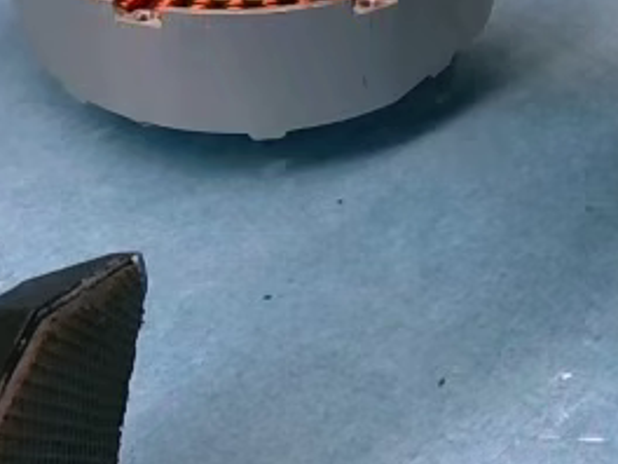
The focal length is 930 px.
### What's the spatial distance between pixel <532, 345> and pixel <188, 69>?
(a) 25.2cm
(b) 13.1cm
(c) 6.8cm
(c) 6.8cm

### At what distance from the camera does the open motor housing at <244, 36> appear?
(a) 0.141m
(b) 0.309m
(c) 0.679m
(a) 0.141m

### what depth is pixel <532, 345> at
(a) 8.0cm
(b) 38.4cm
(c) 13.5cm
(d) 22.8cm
(c) 13.5cm

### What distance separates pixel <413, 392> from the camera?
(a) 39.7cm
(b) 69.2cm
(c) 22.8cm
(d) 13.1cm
(d) 13.1cm

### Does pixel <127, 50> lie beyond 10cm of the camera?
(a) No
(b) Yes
(b) Yes

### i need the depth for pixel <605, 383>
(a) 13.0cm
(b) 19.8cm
(a) 13.0cm

